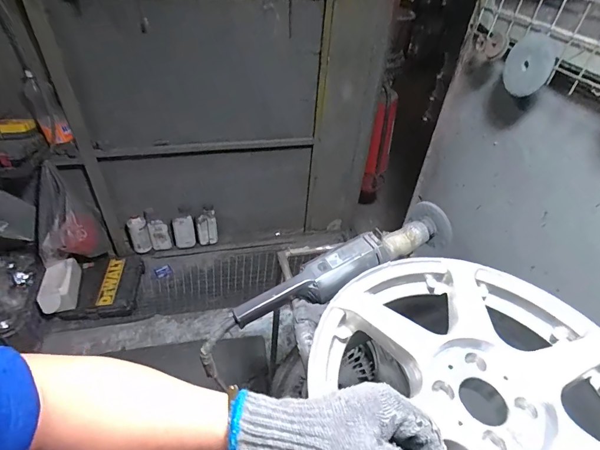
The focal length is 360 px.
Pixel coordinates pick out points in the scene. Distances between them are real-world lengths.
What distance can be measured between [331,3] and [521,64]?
0.794m

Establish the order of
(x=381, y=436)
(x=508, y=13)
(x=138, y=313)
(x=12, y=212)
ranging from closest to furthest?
1. (x=381, y=436)
2. (x=508, y=13)
3. (x=12, y=212)
4. (x=138, y=313)

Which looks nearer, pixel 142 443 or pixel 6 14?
pixel 142 443

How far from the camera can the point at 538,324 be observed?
1.775 ft

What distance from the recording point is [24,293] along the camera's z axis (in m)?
1.333

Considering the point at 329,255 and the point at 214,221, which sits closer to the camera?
the point at 329,255

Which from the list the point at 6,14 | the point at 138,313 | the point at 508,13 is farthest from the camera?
the point at 138,313

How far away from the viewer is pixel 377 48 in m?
1.487

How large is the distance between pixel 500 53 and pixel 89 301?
5.158 feet

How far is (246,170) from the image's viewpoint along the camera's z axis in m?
1.662

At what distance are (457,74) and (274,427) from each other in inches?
38.62

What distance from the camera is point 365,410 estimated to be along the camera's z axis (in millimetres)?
266

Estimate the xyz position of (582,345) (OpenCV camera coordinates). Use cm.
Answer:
(37.9, 16.2, 48.1)

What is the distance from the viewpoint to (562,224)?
0.726m

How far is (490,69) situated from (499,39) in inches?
3.50

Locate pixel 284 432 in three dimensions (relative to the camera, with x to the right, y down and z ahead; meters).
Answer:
(-0.011, 0.151, 0.259)

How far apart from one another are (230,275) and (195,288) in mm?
165

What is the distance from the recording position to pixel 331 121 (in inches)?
66.54

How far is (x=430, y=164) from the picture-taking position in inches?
43.56

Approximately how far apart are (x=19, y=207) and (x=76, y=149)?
0.920ft

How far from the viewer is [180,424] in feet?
0.911

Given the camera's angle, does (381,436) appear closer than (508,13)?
Yes

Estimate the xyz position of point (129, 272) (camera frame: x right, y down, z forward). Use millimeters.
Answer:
(-780, 217, 1634)
